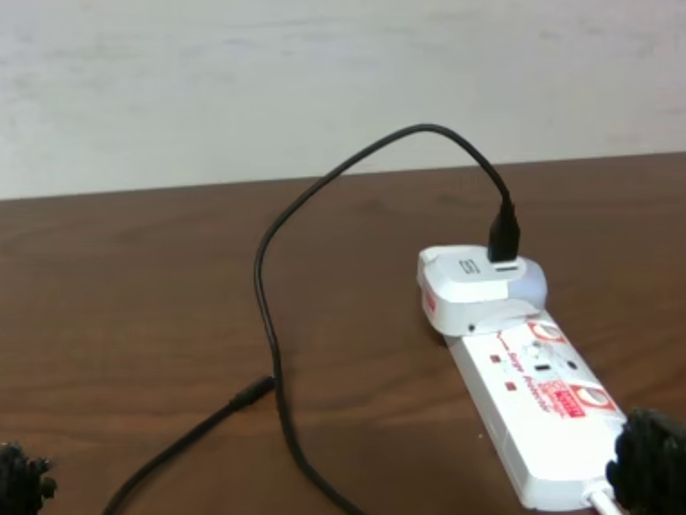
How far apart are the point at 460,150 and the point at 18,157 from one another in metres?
0.450

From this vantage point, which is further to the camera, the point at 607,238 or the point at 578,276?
the point at 607,238

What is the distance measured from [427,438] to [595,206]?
0.328 metres

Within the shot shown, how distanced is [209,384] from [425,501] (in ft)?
0.468

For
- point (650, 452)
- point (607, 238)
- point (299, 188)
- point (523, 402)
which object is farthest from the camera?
point (299, 188)

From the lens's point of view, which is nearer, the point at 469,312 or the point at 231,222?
the point at 469,312

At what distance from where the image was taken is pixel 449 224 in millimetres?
516

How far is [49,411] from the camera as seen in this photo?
0.323 m

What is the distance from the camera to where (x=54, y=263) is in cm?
46.6

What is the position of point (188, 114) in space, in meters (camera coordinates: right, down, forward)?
(-0.152, -0.140, 0.565)

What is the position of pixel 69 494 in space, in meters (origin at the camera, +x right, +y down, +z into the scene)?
(-0.135, 0.117, 0.275)

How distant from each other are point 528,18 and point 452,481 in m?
0.453

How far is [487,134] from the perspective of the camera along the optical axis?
617 millimetres

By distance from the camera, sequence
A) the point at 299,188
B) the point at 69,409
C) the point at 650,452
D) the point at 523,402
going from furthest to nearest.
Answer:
1. the point at 299,188
2. the point at 69,409
3. the point at 523,402
4. the point at 650,452

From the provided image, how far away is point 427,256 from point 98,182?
1.221ft

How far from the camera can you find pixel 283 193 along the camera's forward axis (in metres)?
0.578

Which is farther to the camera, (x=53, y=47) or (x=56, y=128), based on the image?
(x=56, y=128)

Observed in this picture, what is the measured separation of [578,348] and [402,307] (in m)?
0.114

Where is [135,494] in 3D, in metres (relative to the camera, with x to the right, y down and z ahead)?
(-0.101, 0.116, 0.277)

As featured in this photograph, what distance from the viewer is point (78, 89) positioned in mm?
540

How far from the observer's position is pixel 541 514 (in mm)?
268

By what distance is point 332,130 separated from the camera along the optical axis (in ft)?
1.946

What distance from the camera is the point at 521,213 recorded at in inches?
20.87
